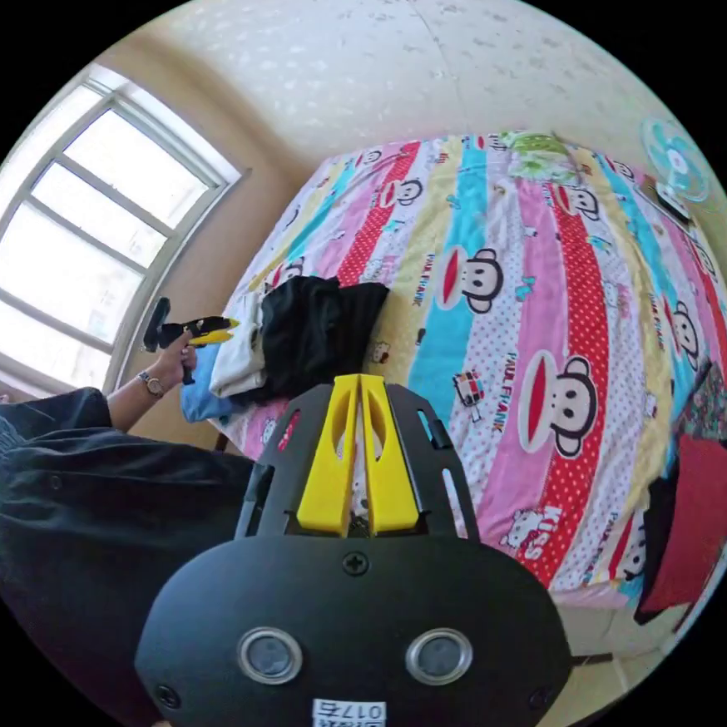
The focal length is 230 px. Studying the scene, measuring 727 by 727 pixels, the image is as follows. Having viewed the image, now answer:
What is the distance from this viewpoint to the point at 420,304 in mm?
517

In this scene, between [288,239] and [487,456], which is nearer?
[487,456]

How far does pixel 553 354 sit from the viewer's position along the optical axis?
0.351 meters

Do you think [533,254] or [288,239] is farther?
[288,239]

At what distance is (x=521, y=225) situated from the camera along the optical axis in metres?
0.478

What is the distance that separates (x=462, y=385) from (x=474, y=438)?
102 millimetres

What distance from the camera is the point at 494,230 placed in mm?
501

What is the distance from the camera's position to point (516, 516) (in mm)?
276

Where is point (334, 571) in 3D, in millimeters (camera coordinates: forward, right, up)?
(38, -6, -46)

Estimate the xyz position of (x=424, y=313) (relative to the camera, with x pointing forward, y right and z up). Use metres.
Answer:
(0.504, 0.137, 0.114)

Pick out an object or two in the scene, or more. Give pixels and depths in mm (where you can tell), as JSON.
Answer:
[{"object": "window", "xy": [81, 243]}, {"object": "cartoon bedsheet", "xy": [538, 309], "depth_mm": 393}, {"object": "black garment", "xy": [314, 334]}, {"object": "white shirt", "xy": [239, 355]}]

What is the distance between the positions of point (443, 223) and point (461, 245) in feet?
0.369

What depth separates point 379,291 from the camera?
21.37 inches

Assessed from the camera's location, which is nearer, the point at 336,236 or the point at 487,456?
the point at 487,456

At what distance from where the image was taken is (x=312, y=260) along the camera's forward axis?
0.764 meters

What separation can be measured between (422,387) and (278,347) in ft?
1.100

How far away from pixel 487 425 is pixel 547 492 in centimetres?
16.3

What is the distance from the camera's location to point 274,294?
573 mm
